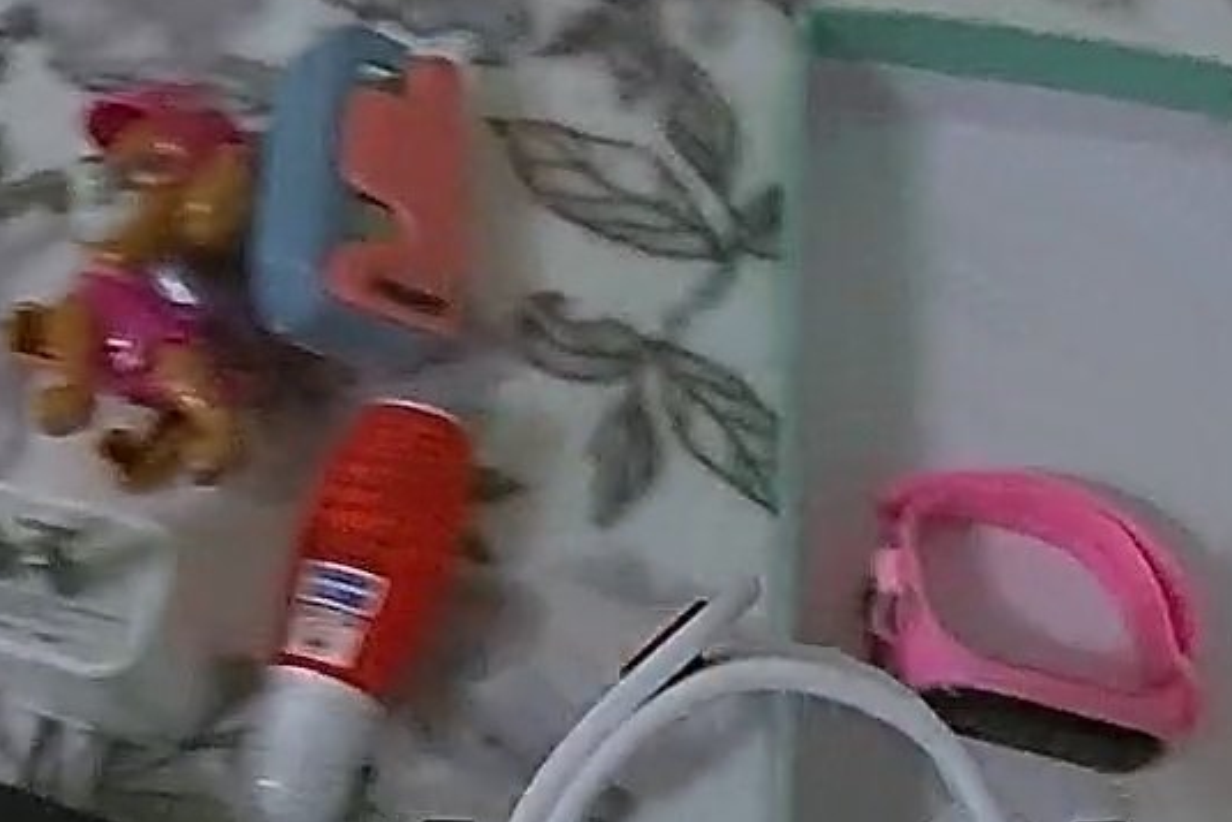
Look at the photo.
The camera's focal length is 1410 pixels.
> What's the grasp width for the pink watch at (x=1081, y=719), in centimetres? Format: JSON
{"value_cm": 6.0}
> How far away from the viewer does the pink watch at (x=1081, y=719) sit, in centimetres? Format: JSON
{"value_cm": 23.3}
